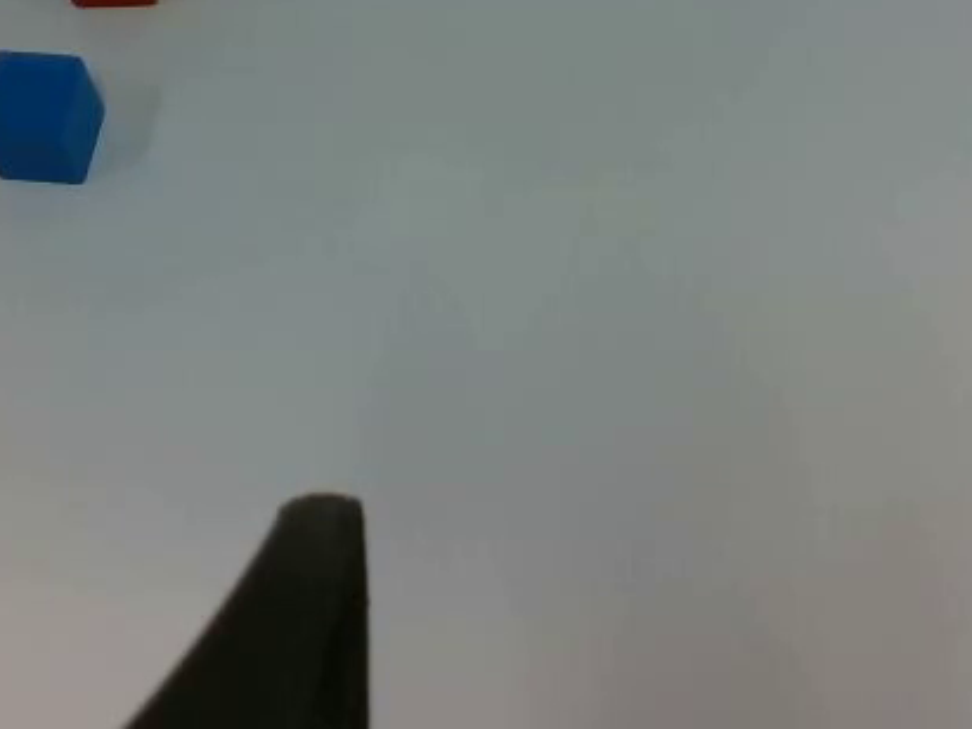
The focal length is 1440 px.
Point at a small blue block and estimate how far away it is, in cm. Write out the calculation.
Position in the image: (36, 124)
Edge pixels: (32, 181), (41, 55)
Apparent size = sqrt((41 - 32)**2 + (181 - 55)**2) = 126 px
Real size ~ 4.0 cm
Depth = focal length * real size / apparent size = 1440 * 4.0 / 126 = 45.7 cm
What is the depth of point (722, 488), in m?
0.399
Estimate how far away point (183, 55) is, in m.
0.487
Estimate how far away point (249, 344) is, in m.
0.430
